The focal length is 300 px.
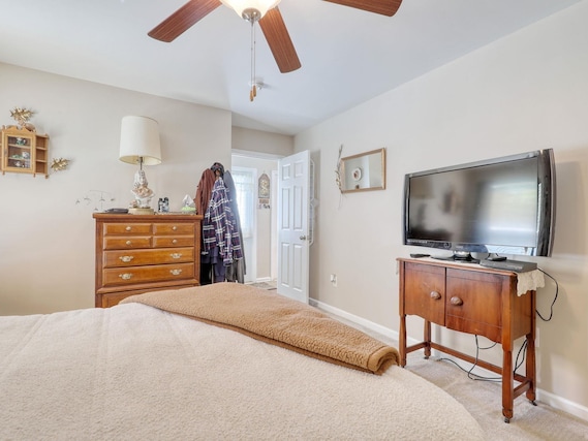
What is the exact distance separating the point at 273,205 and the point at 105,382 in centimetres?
485

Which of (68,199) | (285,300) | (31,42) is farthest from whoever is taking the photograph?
(68,199)

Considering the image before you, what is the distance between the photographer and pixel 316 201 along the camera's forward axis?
3957mm

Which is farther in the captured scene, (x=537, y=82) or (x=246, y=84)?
(x=246, y=84)

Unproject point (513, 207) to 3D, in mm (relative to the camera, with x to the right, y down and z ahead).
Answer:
(1350, -82, 1774)

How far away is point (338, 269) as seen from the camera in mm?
3584

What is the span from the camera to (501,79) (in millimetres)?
2048

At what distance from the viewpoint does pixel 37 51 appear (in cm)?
240

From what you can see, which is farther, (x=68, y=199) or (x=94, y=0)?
(x=68, y=199)

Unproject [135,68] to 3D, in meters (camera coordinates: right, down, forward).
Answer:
(-1.36, -1.31, 2.63)

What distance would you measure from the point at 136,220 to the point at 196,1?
1.82 meters

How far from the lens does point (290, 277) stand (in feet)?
13.6

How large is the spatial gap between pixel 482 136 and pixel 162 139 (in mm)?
2991

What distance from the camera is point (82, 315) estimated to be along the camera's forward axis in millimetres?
1272

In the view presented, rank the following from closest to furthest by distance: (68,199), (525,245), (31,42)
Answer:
(525,245) → (31,42) → (68,199)

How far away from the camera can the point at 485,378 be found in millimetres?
2111

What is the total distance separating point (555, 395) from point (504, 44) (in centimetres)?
233

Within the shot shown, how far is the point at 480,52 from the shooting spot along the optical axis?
2163 mm

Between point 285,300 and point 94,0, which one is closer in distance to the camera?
point 285,300

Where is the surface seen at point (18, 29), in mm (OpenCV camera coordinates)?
(-1901, -1321, 2136)

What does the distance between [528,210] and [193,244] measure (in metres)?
2.59

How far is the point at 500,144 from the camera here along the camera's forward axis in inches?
81.1

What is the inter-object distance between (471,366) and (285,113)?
3.11 meters
